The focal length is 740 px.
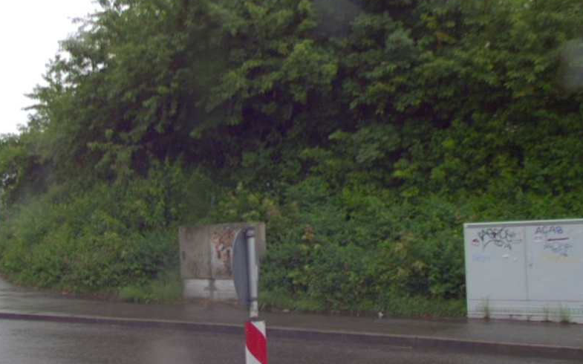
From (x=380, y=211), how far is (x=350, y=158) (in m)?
2.22

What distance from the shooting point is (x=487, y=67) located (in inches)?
616

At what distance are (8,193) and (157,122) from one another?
17284 millimetres

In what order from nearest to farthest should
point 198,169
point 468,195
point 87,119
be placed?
point 468,195
point 198,169
point 87,119

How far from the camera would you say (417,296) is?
528 inches

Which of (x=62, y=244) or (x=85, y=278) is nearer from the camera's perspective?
(x=85, y=278)

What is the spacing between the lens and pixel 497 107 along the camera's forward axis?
17.5m

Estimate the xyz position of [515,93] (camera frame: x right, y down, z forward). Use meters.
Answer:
(4.22, -1.63, 15.71)

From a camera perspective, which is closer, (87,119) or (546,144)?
(546,144)

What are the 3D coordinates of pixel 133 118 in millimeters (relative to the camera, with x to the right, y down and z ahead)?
(-4165, -1650, 19338)

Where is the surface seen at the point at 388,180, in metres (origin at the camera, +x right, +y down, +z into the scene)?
(1.95, 0.00, 16.33)

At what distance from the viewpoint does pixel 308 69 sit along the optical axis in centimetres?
1604

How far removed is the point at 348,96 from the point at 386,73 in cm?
98

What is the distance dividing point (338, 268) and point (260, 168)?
3.91m

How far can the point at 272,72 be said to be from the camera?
16784 mm

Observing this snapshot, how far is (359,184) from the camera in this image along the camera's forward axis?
53.7 ft

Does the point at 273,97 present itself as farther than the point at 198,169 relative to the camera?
No

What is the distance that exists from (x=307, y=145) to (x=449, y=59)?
11.4ft

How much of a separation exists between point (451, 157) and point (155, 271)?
6535mm

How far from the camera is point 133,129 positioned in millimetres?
18902

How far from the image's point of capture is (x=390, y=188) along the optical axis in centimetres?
1649

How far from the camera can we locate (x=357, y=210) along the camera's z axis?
15756 millimetres

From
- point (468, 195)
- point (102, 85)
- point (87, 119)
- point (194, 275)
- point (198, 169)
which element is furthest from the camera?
point (87, 119)
